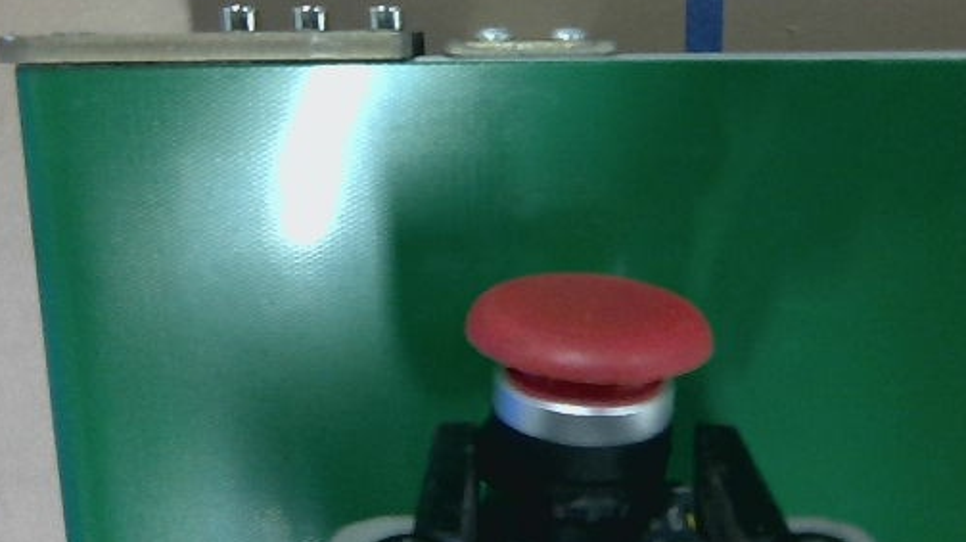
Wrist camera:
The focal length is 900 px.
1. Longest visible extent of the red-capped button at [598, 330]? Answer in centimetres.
4.1 cm.
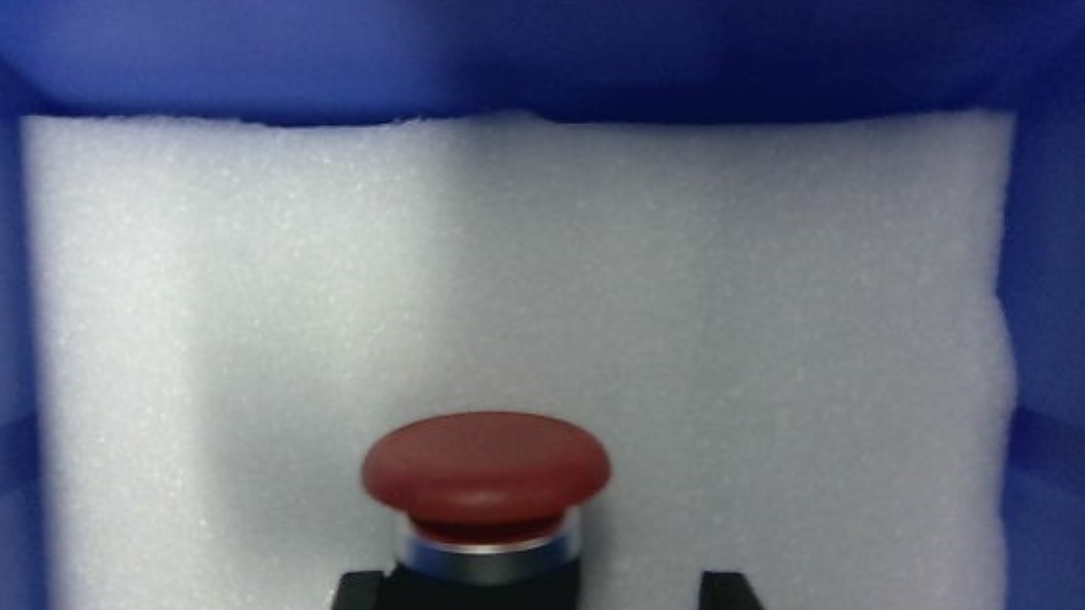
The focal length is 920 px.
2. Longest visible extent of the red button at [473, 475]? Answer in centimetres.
4.2 cm.
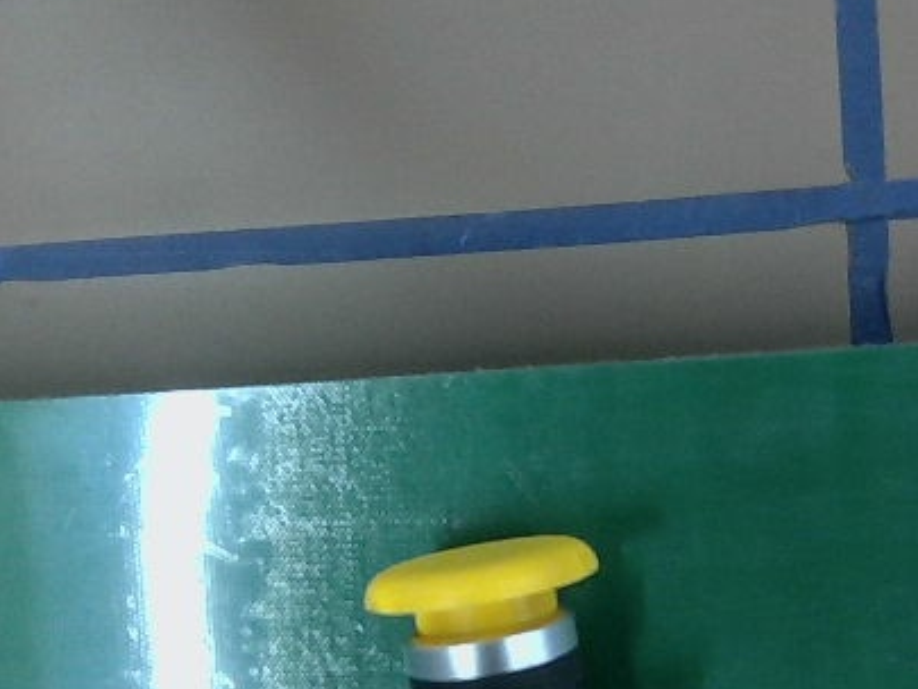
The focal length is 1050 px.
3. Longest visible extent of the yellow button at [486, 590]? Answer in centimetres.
3.9 cm.
